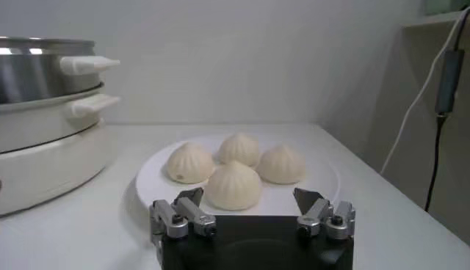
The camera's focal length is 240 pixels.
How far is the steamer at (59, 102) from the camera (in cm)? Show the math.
Actual span ≈ 21.3 cm
Endpoints: (59, 39), (59, 194)
Span in pixels = 194 - 39 = 155 px
Distance from the camera = focal length · actual span / span in pixels = 240 · 21.3 / 155 = 33.0 cm
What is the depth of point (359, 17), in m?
0.594
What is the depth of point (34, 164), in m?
0.305
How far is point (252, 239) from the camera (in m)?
0.142
